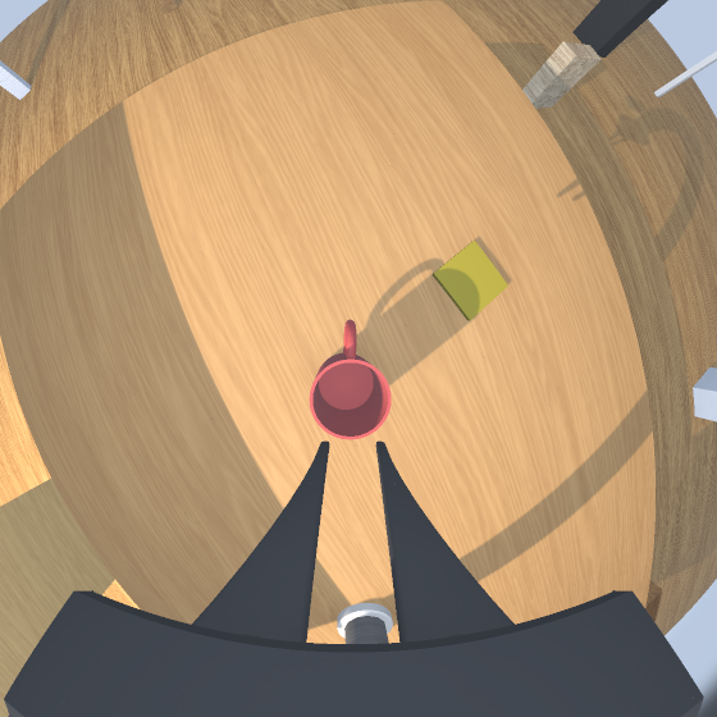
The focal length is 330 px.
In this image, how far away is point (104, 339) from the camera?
1.231ft

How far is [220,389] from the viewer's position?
1.289 ft

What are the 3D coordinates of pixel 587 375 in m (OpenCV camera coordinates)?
(0.352, 0.027, 0.431)

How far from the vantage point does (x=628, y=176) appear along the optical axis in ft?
4.025

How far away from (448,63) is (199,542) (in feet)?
2.782

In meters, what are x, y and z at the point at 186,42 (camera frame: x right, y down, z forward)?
(-0.898, -1.645, 1.009)

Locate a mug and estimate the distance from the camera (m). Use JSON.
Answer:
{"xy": [350, 393], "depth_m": 0.401}

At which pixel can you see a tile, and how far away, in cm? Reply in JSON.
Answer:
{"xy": [470, 281], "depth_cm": 39.7}

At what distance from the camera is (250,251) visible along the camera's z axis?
0.384m

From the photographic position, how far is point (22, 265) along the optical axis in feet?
1.148

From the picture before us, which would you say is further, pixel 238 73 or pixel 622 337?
pixel 622 337

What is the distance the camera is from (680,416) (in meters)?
1.354

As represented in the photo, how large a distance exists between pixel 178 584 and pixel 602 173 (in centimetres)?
220.2

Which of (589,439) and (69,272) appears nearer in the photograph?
(69,272)

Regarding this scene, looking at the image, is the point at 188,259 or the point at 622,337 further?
the point at 622,337

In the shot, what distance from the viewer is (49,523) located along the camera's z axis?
2.336 feet

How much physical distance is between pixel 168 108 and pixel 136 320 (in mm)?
339

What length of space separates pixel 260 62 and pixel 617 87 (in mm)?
2436

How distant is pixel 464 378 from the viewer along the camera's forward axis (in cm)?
41.5
